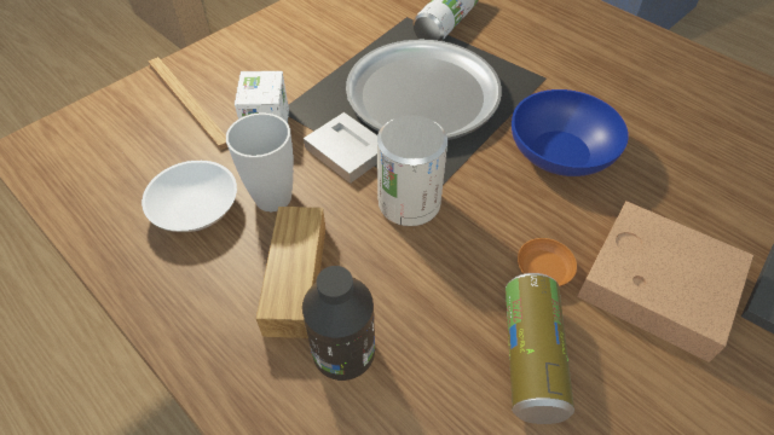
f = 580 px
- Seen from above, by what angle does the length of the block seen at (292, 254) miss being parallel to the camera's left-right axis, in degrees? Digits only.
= 88
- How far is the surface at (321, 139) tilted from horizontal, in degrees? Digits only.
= 0
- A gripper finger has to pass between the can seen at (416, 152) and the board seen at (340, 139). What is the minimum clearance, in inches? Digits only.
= 1.5
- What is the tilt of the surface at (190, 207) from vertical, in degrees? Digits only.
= 90
